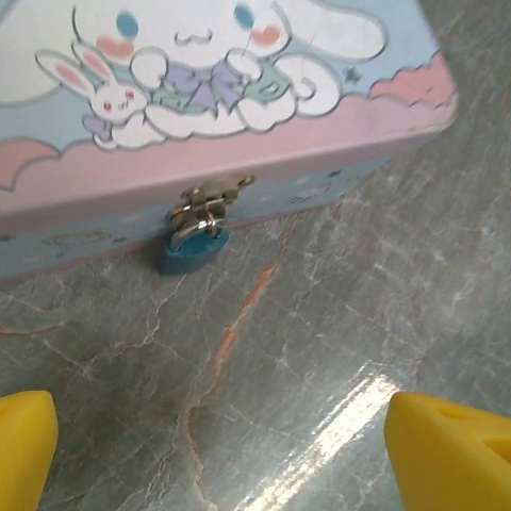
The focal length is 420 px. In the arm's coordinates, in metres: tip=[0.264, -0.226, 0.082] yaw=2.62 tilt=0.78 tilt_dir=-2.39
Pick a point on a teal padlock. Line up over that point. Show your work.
Teal padlock: at (191, 247)
Going straight down, the gripper lands at: (170, 397)
Error right in the picture ≈ 0.002 m
Error up in the picture ≈ 0.053 m
Picture right, in the arm's axes = (cos(yaw), sin(yaw)) = (cos(2.62), sin(2.62)) = (-0.867, 0.498)
Picture up, in the arm's axes = (-sin(yaw), cos(yaw)) = (-0.498, -0.867)
Move = error right * picture right + error up * picture up = 0.002 * (-0.867, 0.498) + 0.053 * (-0.498, -0.867) = (-0.028, -0.045) m
Goal = tip + move = (0.264, -0.226) + (-0.028, -0.045) = (0.236, -0.271) m
Length of the move = sqrt((-0.028)^2 + (-0.045)^2) = 0.053 m
Lined up already (within 0.02 m)? 0.053 >= 0.02, so no
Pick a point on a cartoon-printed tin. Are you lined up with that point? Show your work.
Cartoon-printed tin: at (48, 128)
Going straight down, the gripper lands at: (170, 397)
Error right in the picture ≈ -0.043 m
Error up in the picture ≈ 0.064 m
Picture right, in the arm's axes = (cos(yaw), sin(yaw)) = (cos(2.62), sin(2.62)) = (-0.867, 0.498)
Picture up, in the arm's axes = (-sin(yaw), cos(yaw)) = (-0.498, -0.867)
Move = error right * picture right + error up * picture up = -0.043 * (-0.867, 0.498) + 0.064 * (-0.498, -0.867) = (0.005, -0.077) m
Goal = tip + move = (0.264, -0.226) + (0.005, -0.077) = (0.269, -0.303) m
Length of the move = sqrt(0.005^2 + (-0.077)^2) = 0.077 m
Lined up (within 0.02 m)? 0.077 >= 0.02, so no
